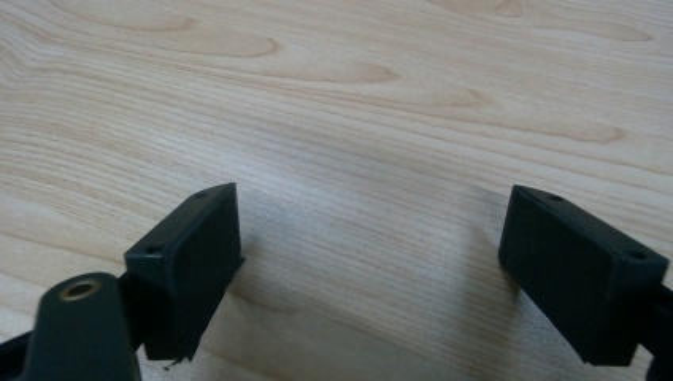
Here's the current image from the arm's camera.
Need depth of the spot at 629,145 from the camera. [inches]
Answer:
The depth is 4.7 inches.
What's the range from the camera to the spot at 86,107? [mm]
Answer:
Maybe 129 millimeters.
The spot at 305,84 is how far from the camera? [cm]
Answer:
I'd estimate 13.4 centimeters.
